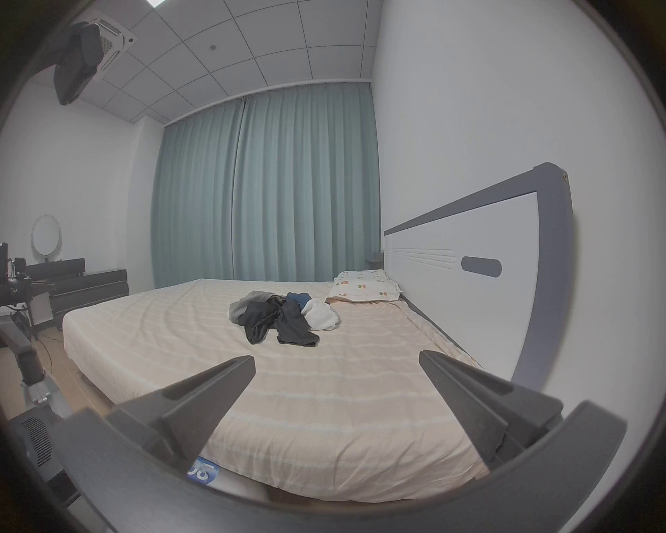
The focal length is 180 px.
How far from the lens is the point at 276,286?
1452 mm

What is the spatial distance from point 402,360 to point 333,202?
1733 mm

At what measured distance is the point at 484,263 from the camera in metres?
0.349

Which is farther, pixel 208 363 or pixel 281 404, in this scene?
pixel 208 363

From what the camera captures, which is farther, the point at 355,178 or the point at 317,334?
the point at 355,178

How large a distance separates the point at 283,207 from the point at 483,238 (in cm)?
188.3

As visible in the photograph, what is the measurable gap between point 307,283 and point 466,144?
145.3 centimetres

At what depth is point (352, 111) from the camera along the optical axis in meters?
1.728

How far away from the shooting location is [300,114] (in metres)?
1.759

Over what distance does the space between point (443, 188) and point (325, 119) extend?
1.959m

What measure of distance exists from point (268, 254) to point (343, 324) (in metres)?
1.501

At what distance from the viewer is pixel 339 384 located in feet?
1.234

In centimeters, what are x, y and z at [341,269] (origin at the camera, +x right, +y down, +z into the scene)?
(10.0, 2.3, 199.6)

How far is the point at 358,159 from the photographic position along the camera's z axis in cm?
181.3

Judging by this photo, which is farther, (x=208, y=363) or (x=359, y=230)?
(x=359, y=230)

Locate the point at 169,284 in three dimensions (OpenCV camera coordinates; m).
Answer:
(-2.393, 0.253, 2.060)

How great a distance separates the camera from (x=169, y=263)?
2030 millimetres

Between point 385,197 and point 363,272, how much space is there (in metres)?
0.749

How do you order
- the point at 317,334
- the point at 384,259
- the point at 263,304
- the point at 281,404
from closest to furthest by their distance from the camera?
the point at 281,404
the point at 317,334
the point at 263,304
the point at 384,259

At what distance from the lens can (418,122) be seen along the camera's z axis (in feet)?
2.198

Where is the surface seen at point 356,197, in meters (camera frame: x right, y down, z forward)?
(0.269, -0.758, 1.879)

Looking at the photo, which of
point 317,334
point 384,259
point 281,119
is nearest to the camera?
point 317,334

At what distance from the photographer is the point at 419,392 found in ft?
1.058
